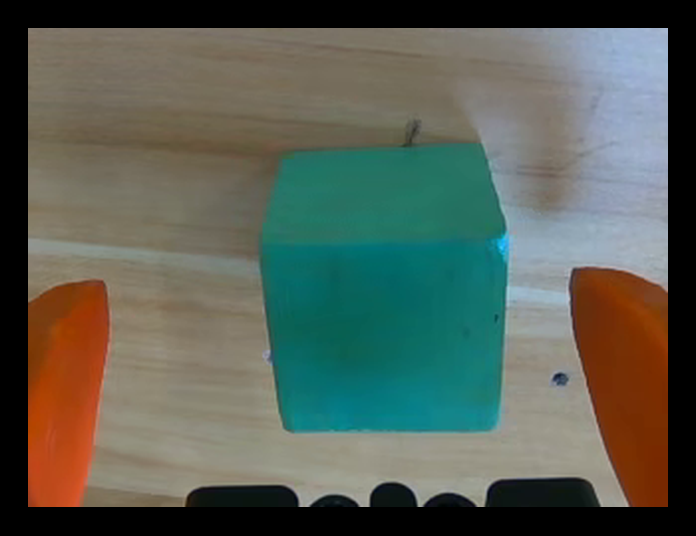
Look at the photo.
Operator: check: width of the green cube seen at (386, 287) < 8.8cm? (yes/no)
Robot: yes
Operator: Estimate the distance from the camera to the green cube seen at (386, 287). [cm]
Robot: 12.8
